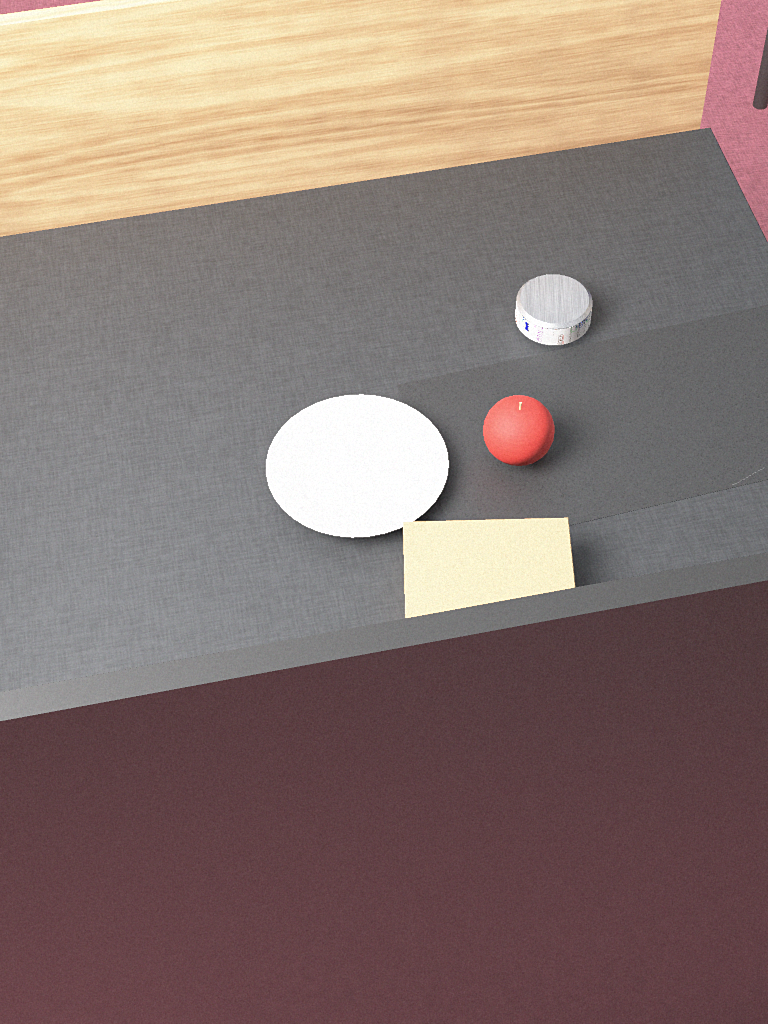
Question: How far back from the lens is the can seen at (553, 309)? No need to be exact.
Answer: That's 6 feet.

Question: Okay, the spot at pixel (571, 335) versus the spot at pixel (96, 998): which one's closer to the camera?
Answer: The spot at pixel (96, 998), it seems.

Question: Tell me how far into the scene the plate seen at (357, 465) sits, measured from the camera. No need to be exact.
Answer: About 6 feet from the camera.

